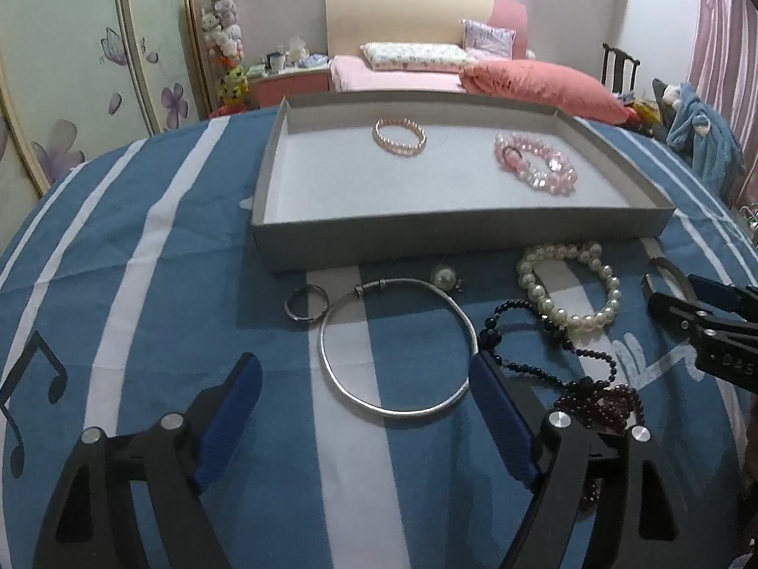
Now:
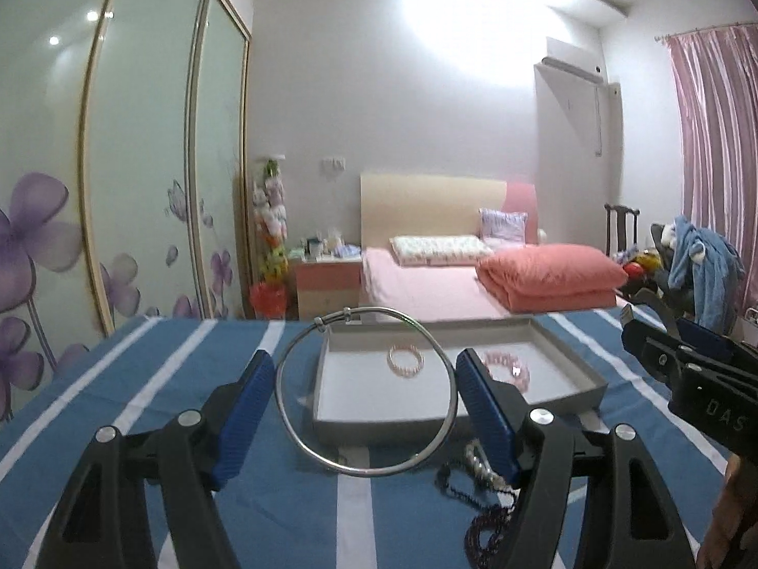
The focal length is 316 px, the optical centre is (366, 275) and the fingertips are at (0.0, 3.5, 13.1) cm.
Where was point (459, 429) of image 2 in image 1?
[498, 230]
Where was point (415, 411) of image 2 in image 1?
[425, 199]
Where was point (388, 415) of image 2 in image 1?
[383, 207]
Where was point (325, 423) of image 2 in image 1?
[279, 226]
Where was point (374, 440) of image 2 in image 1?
[364, 253]
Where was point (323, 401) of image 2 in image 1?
[276, 199]
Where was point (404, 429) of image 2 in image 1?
[411, 231]
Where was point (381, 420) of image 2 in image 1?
[371, 215]
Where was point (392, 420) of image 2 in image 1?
[389, 215]
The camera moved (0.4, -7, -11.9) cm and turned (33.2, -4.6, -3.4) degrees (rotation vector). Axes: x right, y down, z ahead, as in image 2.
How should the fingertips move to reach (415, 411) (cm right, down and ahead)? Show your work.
In image 1: (425, 199)
Lens distortion: small
Without the rotation = (425, 199) rotated by (-33.2, 4.6, 3.4) degrees = (454, 393)
Parallax in x = 454 - 415 = 39 px
Pixels from centre = 454 - 366 = 88 px
Depth = (focal length × move right - pixels from centre × move ahead) / parallax = (316 × 0.4 - 88 × (-11.9)) / 39 = (126.4 - (-1047.2)) / 39 = 1173.6 / 39 = 30.1 cm
Right of the camera ≈ 5.0 cm
Down from the camera ≈ 13.9 cm
From the fingertips = (right, down, depth) - fingertips = (5.0, 13.9, 30.1) - (0.0, 3.5, 13.1) = (5.0, 10.4, 17.0) cm
Would the fingertips close on that exact spot? no
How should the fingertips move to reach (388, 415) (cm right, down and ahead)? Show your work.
In image 1: (383, 207)
Lens distortion: small
Without the rotation = (383, 207) rotated by (-33.2, 4.6, 3.4) degrees = (409, 399)
Parallax in x = 409 - 388 = 21 px
Pixels from centre = 409 - 366 = 43 px
Depth = (focal length × move right - pixels from centre × move ahead) / parallax = (316 × 0.4 - 43 × (-11.9)) / 21 = (126.4 - (-511.7)) / 21 = 638.1 / 21 = 30.4 cm
Right of the camera ≈ 2.3 cm
Down from the camera ≈ 14.4 cm
From the fingertips = (right, down, depth) - fingertips = (2.3, 14.4, 30.4) - (0.0, 3.5, 13.1) = (2.3, 10.9, 17.3) cm
Would the fingertips close on that exact spot? no
